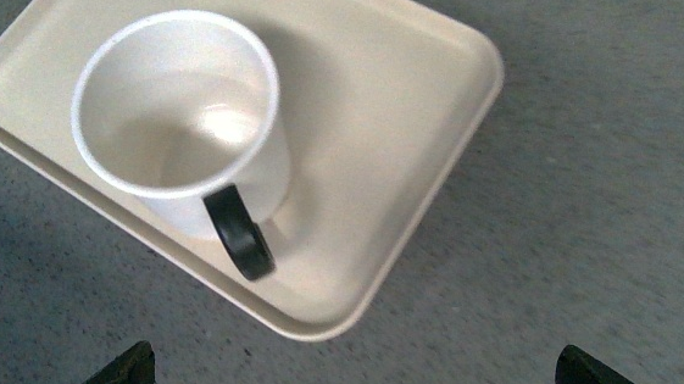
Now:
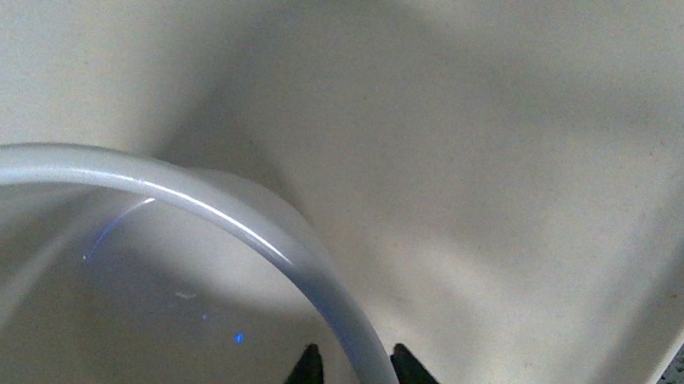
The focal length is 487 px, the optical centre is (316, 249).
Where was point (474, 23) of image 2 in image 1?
[334, 73]
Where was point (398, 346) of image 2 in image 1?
on the gripper
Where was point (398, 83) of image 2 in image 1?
[300, 94]
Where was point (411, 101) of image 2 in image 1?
[305, 102]
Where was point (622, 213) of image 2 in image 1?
[397, 149]
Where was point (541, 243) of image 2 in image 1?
[361, 160]
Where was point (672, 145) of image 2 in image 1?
[417, 123]
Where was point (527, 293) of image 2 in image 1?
[354, 181]
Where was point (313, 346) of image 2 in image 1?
on the gripper
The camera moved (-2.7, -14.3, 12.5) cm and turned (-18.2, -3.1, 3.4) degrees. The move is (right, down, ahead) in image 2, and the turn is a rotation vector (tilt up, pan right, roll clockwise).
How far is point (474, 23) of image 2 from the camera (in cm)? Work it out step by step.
In image 1: (334, 73)
Lens distortion: small
Without the rotation = (334, 73) rotated by (18.2, 3.1, -3.4) degrees = (349, -135)
Disparity in y = -135 - 23 = -158 px
Pixels from centre = -135 - 249 = -384 px
Depth = (focal length * move down - pixels from centre * move ahead) / disparity = (487 * (-14.3) - (-384) * 12.5) / (-158) = (-6964.1 - (-4800)) / (-158) = -2164.1 / (-158) = 13.7 cm
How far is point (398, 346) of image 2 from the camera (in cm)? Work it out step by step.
In image 1: it moves with the camera, so can't triangulate
Depth ~ 9.7 cm
